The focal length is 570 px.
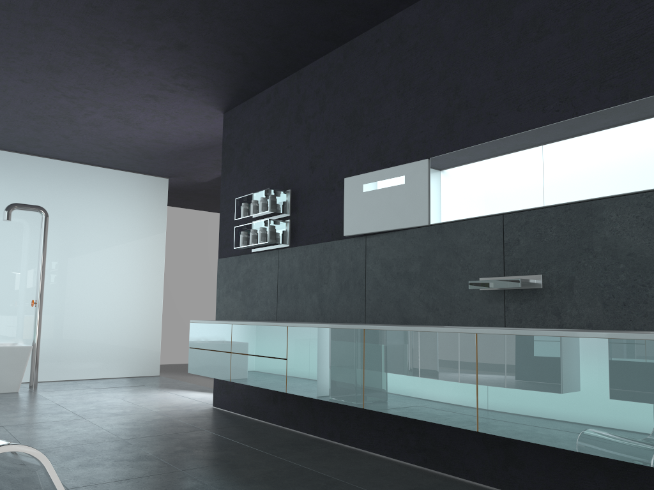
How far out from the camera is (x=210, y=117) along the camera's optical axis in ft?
24.9

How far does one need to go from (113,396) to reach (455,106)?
6.12m

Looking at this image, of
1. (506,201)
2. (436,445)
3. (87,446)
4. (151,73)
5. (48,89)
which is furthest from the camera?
(48,89)

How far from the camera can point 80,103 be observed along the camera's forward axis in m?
7.16

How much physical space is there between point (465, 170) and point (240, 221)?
3417mm

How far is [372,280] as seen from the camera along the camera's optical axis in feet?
16.1

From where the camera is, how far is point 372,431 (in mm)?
4790

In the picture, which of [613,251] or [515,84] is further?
[515,84]

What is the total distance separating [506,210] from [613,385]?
1604 mm

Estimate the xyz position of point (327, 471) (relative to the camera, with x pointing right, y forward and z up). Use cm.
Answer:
(0, 418, -158)

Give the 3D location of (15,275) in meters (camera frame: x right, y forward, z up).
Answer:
(-5.09, 9.23, -0.29)

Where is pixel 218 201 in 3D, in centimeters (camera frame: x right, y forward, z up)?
(-251, 1314, 130)

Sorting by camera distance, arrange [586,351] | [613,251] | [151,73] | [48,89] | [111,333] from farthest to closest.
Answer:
[111,333]
[48,89]
[151,73]
[613,251]
[586,351]

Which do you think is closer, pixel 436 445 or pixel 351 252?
pixel 436 445

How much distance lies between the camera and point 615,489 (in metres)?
3.20

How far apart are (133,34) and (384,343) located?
3876mm

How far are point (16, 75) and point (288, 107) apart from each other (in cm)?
309

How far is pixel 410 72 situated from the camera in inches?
188

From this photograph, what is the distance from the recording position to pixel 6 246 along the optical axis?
9.19 metres

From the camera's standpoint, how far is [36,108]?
291 inches

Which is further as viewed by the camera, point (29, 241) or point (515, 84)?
point (29, 241)

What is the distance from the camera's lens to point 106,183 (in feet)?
33.6

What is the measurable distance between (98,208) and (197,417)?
210 inches
